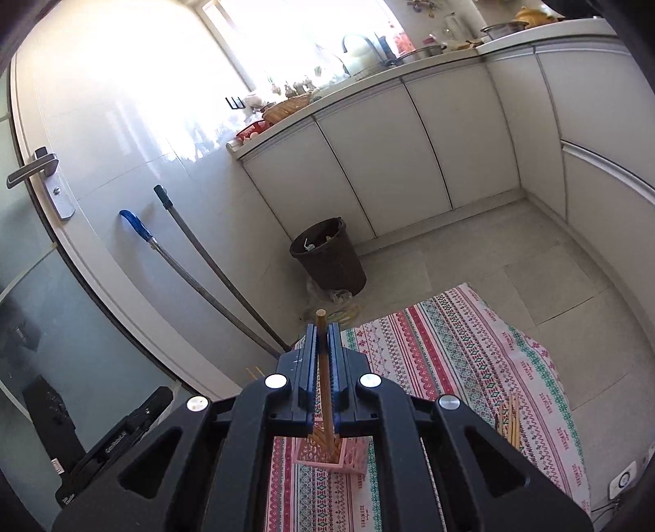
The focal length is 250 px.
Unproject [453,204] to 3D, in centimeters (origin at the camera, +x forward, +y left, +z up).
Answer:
(103.4, -60.4, 30.8)

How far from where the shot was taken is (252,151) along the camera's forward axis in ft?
3.348

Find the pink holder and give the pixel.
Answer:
(327, 454)

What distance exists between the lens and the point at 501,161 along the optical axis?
85.0cm

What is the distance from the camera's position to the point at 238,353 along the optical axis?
0.716 metres

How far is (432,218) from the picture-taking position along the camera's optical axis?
1.099 m

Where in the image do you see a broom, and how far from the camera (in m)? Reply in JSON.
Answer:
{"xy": [163, 254], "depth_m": 0.533}

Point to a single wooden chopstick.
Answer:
(325, 376)

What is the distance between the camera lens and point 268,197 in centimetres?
115.1

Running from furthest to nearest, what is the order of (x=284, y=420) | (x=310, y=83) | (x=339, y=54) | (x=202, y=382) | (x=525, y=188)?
(x=310, y=83), (x=339, y=54), (x=525, y=188), (x=202, y=382), (x=284, y=420)

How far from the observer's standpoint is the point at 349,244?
1029 mm

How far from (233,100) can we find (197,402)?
1.562 m

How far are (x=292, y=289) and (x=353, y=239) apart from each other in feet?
1.264

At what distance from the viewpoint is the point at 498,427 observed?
0.246 m

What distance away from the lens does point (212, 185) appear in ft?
2.786

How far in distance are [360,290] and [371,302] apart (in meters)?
0.097

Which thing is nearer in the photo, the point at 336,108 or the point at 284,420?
the point at 284,420

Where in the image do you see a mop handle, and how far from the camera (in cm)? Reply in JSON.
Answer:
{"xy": [211, 262], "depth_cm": 63.0}

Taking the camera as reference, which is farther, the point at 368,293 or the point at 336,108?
the point at 368,293

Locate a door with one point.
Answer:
(37, 172)

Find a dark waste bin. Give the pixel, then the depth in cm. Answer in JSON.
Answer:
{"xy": [329, 255], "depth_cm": 96.2}

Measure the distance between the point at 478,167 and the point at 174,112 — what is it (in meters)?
1.295

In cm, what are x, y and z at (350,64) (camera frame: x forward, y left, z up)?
(104.9, -14.9, 114.9)
